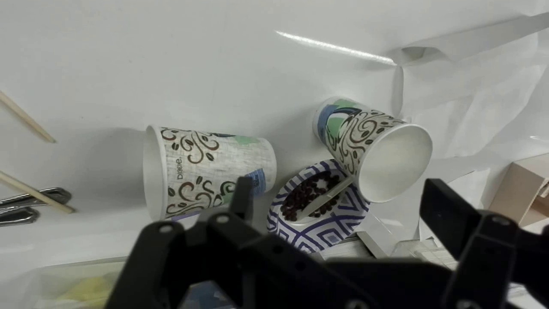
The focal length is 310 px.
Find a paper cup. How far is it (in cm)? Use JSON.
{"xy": [197, 161], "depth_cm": 26.8}
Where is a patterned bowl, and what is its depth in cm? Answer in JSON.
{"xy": [313, 234], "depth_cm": 45.2}
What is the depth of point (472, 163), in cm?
55.7
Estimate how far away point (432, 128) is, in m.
0.464
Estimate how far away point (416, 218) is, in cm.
57.5
